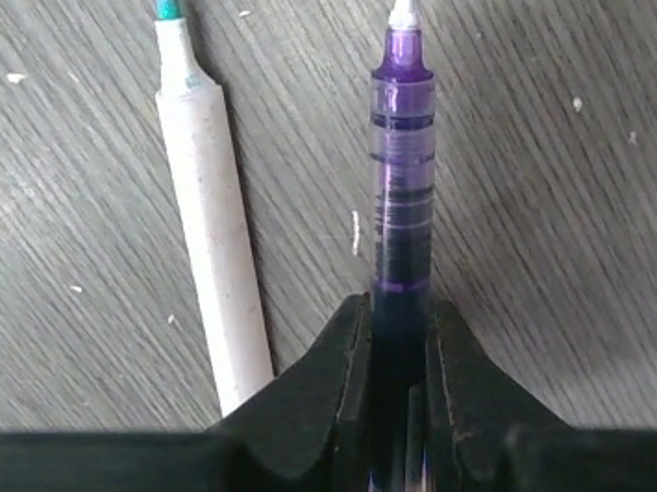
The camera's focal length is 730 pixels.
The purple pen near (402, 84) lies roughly 0.06 m from the fingertips.
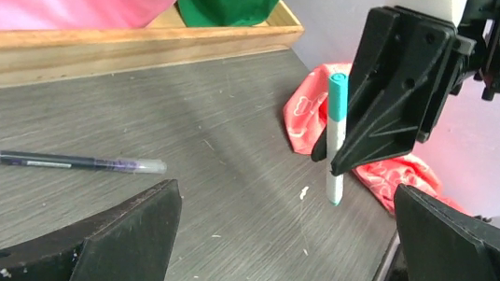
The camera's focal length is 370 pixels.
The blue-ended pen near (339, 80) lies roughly 0.09 m from the fingertips.
